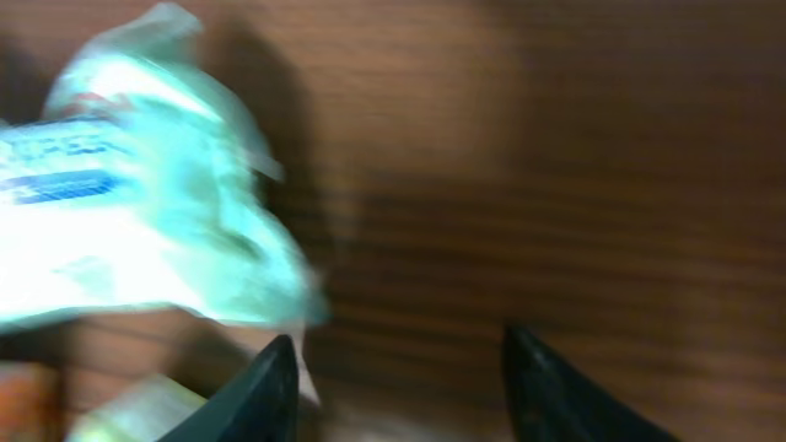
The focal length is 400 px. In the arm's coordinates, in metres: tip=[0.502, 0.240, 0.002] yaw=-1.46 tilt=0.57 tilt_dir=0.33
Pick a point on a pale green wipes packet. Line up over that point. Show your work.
Pale green wipes packet: at (135, 233)
Going straight down, the gripper lands at: (393, 358)
Gap right in the picture ≈ -0.044 m
Gap up in the picture ≈ 0.029 m
Picture right, in the arm's axes = (cos(yaw), sin(yaw)) = (cos(-1.46), sin(-1.46)) = (0.111, -0.994)
Picture up, in the arm's axes = (-sin(yaw), cos(yaw)) = (0.994, 0.111)
Move = gap right · picture right + gap up · picture up = -0.044 · (0.111, -0.994) + 0.029 · (0.994, 0.111) = (0.024, 0.047) m
Target = tip + move = (0.502, 0.240) + (0.024, 0.047) = (0.526, 0.287) m
Distance to move = √(0.024² + 0.047²) = 0.053 m
Lined up already (within 0.02 m)? 0.053 ≥ 0.02, so no
